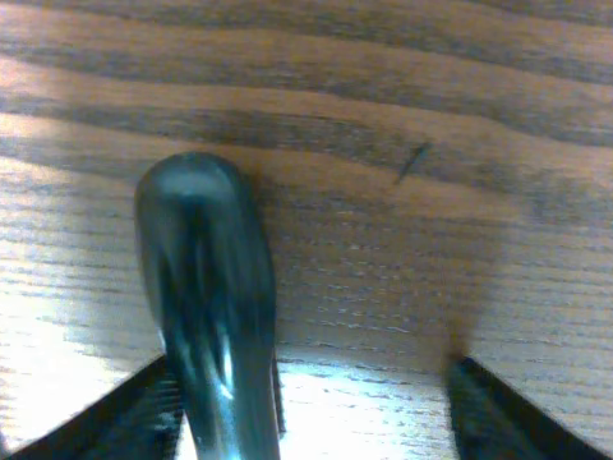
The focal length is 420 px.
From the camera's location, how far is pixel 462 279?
0.09 metres

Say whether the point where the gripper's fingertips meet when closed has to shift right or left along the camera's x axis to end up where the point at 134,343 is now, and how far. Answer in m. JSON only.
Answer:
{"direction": "left", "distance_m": 0.042}

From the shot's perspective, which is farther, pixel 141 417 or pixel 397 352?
pixel 397 352

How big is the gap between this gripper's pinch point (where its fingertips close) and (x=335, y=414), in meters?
0.01

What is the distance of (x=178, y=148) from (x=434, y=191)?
51mm

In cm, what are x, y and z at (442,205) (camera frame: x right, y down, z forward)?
(2.7, -0.5, 8.3)

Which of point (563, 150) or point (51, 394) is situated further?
point (51, 394)

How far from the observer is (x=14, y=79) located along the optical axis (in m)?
0.08

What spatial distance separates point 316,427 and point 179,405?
35 mm

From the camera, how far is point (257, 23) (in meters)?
0.07

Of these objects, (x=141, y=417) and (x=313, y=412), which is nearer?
(x=141, y=417)

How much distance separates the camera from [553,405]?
97 millimetres

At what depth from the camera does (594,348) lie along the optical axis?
9.2 centimetres

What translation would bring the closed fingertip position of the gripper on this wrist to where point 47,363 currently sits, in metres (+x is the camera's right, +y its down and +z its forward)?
(-0.064, -0.002, 0.004)

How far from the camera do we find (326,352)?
95 millimetres

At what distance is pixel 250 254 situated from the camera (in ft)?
0.24

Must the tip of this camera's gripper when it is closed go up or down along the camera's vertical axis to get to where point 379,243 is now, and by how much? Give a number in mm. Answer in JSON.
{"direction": "up", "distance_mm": 31}

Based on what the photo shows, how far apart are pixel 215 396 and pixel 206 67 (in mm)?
61

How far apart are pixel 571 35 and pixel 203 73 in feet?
0.22

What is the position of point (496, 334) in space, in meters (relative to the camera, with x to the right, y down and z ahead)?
(0.043, 0.023, 0.092)

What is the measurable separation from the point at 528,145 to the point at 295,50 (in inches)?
1.87

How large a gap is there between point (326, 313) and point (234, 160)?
0.126 ft

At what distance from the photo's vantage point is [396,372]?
96 millimetres

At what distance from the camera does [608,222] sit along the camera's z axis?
8.2 centimetres

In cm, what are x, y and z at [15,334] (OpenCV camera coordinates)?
(-6.7, 2.4, 9.7)
